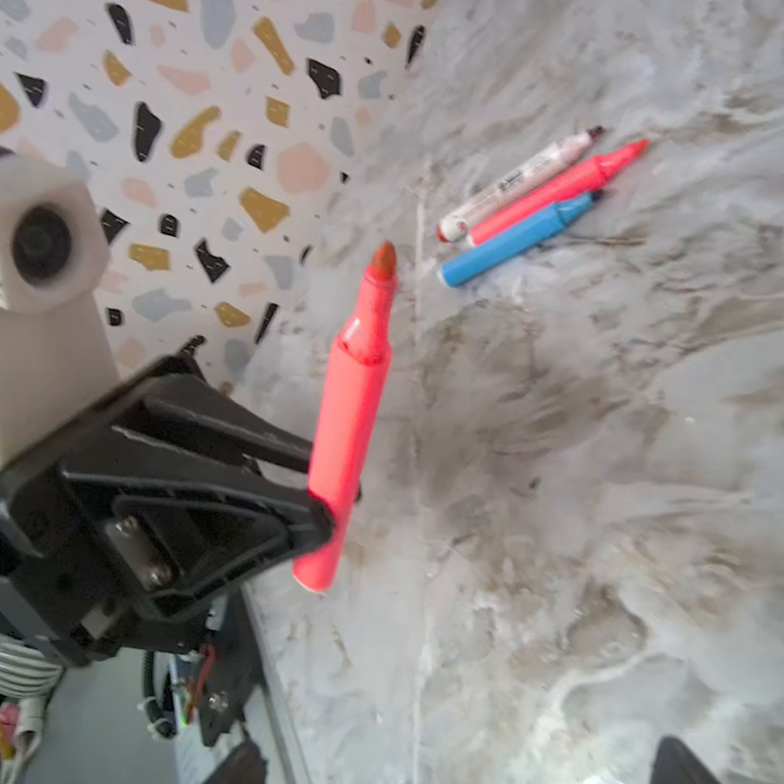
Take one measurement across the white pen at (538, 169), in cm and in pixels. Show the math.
Real span ≈ 12.5 cm
Edge pixels: (438, 235), (602, 128)
Apparent span = √((602 − 438)² + (235 − 128)²) = 196 px
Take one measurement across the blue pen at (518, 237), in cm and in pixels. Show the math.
Real span ≈ 11.2 cm
Edge pixels: (442, 278), (600, 195)
Apparent span = √((600 − 442)² + (278 − 195)²) = 178 px
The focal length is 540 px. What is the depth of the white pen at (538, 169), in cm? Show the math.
Depth = focal length × real span / apparent span = 540 × 12.5 / 196 = 34.4 cm
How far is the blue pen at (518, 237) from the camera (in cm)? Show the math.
Depth = focal length × real span / apparent span = 540 × 11.2 / 178 = 34.0 cm
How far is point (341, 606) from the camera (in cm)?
34.6
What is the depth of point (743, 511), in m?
0.196
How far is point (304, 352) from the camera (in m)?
0.524
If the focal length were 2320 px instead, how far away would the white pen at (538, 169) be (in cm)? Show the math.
Depth = focal length × real span / apparent span = 2320 × 12.5 / 196 = 148.0 cm
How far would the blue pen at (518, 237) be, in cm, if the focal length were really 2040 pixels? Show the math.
Depth = focal length × real span / apparent span = 2040 × 11.2 / 178 = 128.4 cm
